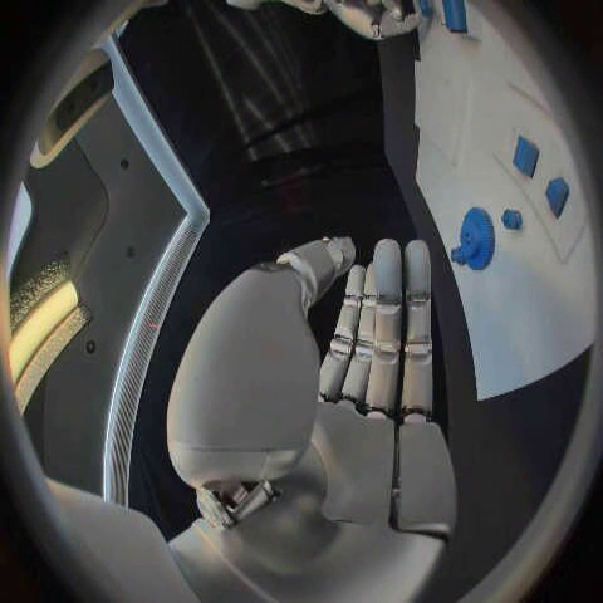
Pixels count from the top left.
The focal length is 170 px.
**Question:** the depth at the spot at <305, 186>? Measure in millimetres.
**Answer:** approx. 1115 mm

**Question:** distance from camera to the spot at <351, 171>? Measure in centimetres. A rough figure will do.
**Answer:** approx. 101 cm

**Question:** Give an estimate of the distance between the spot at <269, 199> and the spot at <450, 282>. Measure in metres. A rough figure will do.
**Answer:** approx. 1.28 m

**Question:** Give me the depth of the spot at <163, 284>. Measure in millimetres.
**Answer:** approx. 1154 mm

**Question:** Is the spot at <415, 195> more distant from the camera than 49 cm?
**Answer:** no

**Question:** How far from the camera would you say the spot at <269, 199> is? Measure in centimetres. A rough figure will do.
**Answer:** approx. 122 cm

